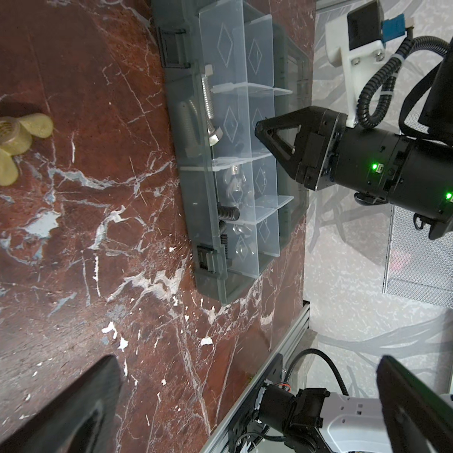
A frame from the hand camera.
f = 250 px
Horizontally, the brass wing nut at <9, 133> is offset from the gripper to the left.
Horizontally, the grey organizer box at <223, 35> is offset from the gripper to the left.
The axial distance from the jaws to the brass wing nut at <9, 133> is 90 millimeters.
Only counting the approach direction, the grey organizer box at <223, 35> is forward of the fingertip plane by 251 millimeters.
To line up on the brass wing nut at <9, 133>, the camera view shows the gripper should go up.
